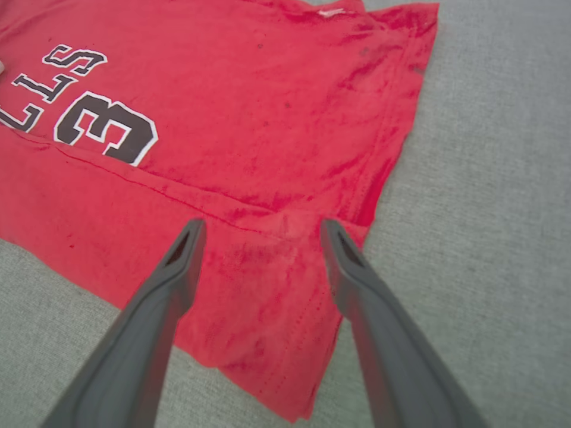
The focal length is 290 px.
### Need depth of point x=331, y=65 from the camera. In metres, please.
0.195

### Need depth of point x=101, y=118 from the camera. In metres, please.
0.189

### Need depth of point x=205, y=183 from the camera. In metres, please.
0.166

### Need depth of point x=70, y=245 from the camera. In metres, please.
0.149

